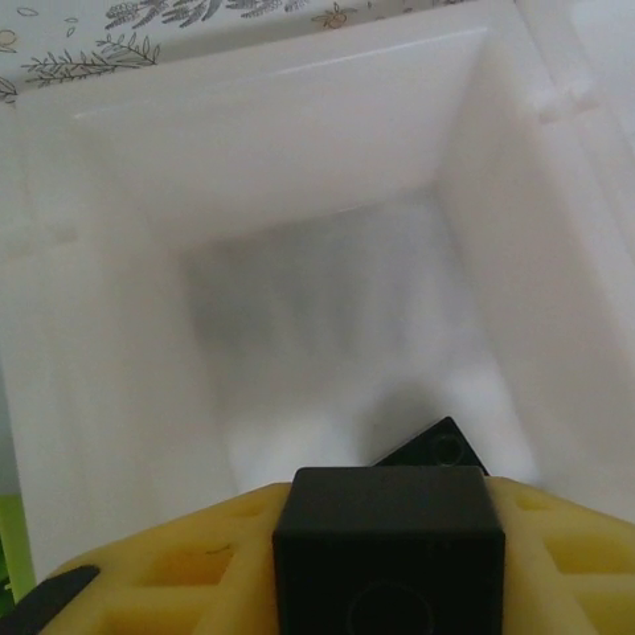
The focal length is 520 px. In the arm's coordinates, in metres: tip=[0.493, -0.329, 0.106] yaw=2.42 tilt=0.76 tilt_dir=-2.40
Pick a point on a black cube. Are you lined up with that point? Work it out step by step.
Black cube: pixel (389, 549)
Spot straight below the gripper: (390, 506)
Gap right in the picture ≈ -0.002 m
Gap up in the picture ≈ -0.003 m
Picture right, in the arm's axes = (cos(yaw), sin(yaw)) = (cos(2.42), sin(2.42)) = (-0.751, 0.661)
Picture up, in the arm's axes = (-sin(yaw), cos(yaw)) = (-0.661, -0.751)
Move = gap right × picture right + gap up × picture up = -0.002 × (-0.751, 0.661) + (-0.003) × (-0.661, -0.751) = (0.003, 0.001) m
Goal = tip + move = (0.493, -0.329) + (0.003, 0.001) = (0.496, -0.328) m
Distance to move = √(0.003² + 0.001²) = 0.003 m
Lined up (within 0.02 m)? 0.003 < 0.02, so yes
